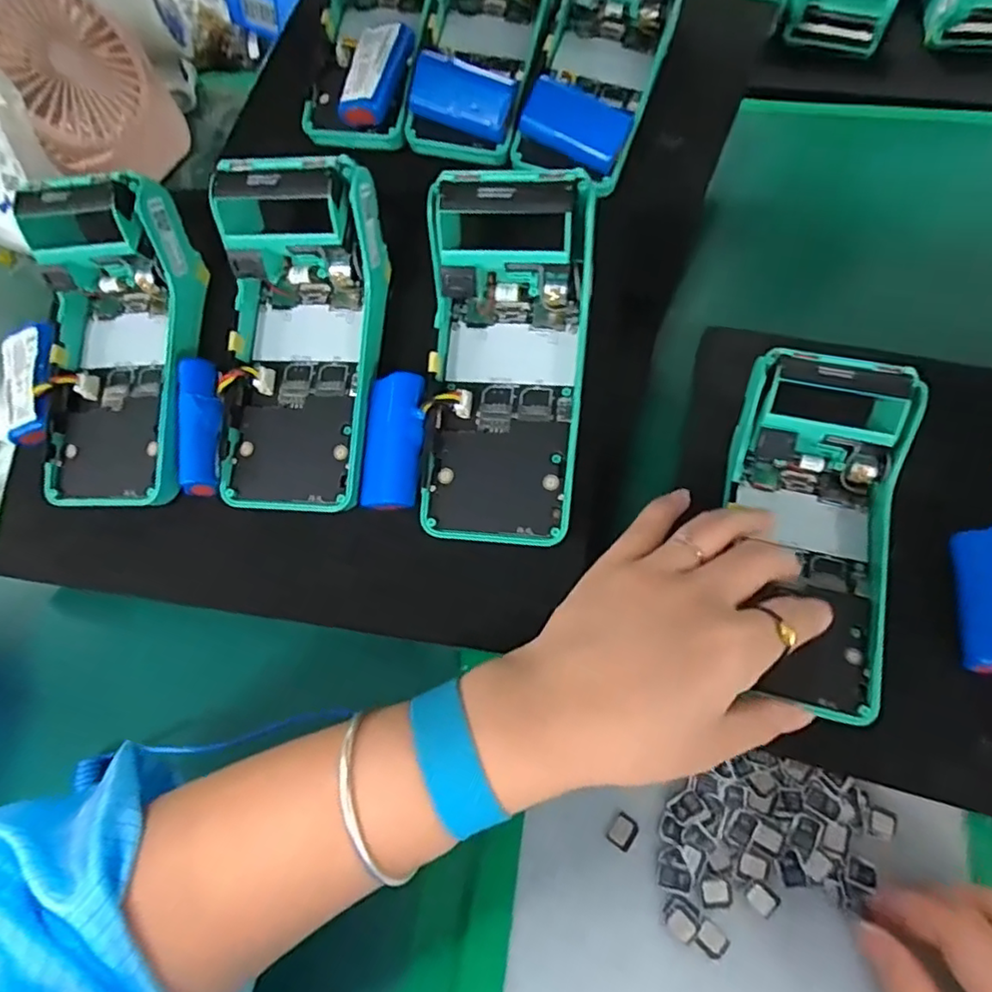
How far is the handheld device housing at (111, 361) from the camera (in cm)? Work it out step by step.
Endpoints: (105, 174), (139, 508)
Physical span ≈ 18.1 cm
Span in the image = √((139 − 105)² + (508 − 174)²) = 336 px
Focal length ≈ 620 px
Depth = focal length × physical span / span in the image = 620 × 18.1 / 336 = 33.4 cm
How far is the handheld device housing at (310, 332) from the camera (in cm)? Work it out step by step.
Endpoints: (296, 156), (310, 512)
Physical span ≈ 18.6 cm
Span in the image = √((310 − 296)² + (512 − 156)²) = 356 px
Depth = focal length × physical span / span in the image = 620 × 18.6 / 356 = 32.4 cm
